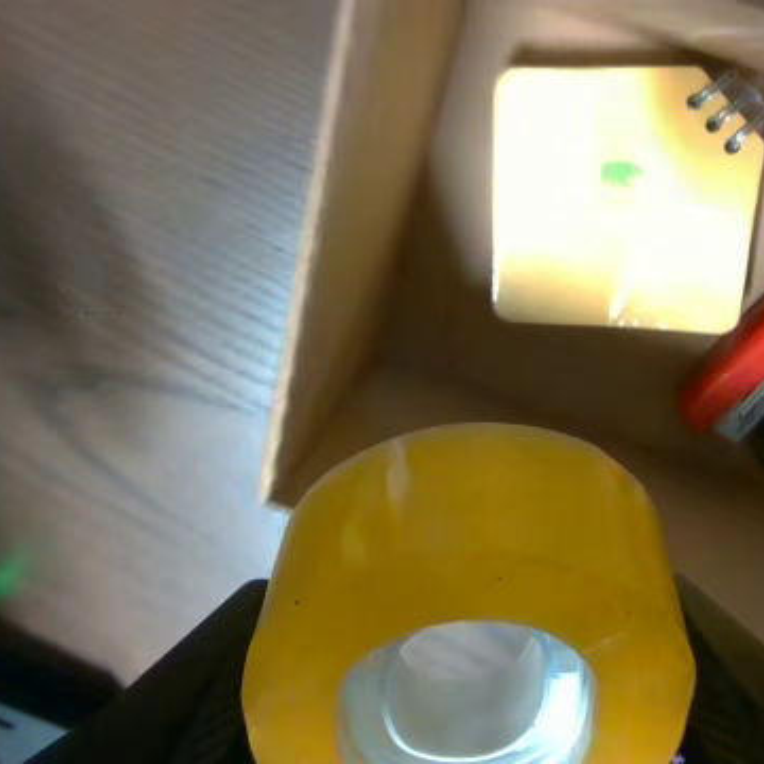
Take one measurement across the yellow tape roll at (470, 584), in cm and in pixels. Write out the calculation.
Actual size: about 4.1 cm
Opposite edges: (268, 593), (678, 593)
Size in pixels = 678 - 268 = 410 px
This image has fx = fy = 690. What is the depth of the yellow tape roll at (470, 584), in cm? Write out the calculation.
Distance = focal length * actual size / size in pixels = 690 * 4.1 / 410 = 6.9 cm
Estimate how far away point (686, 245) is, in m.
0.212
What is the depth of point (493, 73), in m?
0.213
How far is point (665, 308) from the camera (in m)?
0.222
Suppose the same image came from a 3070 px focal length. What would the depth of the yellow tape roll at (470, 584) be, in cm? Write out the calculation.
Distance = focal length * actual size / size in pixels = 3070 * 4.1 / 410 = 30.7 cm
